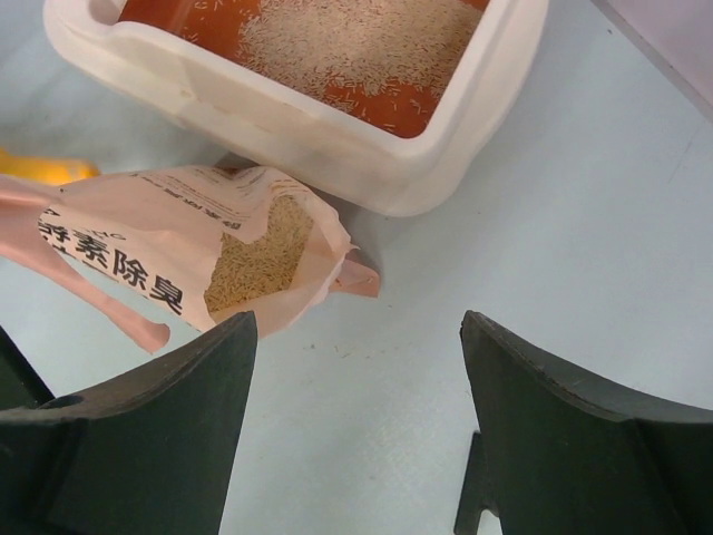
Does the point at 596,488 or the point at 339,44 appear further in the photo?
the point at 339,44

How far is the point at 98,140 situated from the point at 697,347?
0.66 meters

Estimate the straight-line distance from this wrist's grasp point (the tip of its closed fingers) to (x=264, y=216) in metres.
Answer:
0.14

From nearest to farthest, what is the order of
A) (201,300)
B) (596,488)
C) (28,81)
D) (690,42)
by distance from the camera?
(596,488), (201,300), (690,42), (28,81)

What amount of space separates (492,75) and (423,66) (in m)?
0.13

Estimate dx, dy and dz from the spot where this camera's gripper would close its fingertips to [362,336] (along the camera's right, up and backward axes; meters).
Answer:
(0.002, -0.050, -0.295)

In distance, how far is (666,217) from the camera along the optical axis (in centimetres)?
43.2

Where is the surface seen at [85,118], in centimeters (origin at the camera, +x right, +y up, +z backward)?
(-30.4, 16.7, -47.4)

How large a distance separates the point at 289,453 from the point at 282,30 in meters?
0.44

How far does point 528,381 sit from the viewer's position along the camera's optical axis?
3.57 inches

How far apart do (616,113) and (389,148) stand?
0.988ft

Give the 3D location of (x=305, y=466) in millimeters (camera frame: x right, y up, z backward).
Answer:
(-57, -200, -442)

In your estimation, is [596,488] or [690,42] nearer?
[596,488]

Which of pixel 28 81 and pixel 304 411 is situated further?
pixel 28 81

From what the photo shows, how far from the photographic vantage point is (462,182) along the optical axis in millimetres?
446

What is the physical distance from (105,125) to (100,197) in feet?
1.01

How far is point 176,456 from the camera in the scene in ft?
0.28

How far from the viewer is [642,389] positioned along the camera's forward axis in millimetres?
425

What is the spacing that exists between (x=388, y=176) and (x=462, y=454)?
11.33 inches

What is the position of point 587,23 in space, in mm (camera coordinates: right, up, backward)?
(235, 256, -448)

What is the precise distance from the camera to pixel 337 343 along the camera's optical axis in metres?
0.45

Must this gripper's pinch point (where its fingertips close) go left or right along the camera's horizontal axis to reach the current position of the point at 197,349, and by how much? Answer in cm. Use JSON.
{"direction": "left", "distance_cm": 3.9}

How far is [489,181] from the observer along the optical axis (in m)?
0.45

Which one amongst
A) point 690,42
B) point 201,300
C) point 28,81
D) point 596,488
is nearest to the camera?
point 596,488

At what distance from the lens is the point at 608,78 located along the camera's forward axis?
1.456 feet

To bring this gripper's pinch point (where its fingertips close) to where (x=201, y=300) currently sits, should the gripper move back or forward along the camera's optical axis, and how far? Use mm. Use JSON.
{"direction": "forward", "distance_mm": 93}

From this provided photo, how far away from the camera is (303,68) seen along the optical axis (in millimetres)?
452
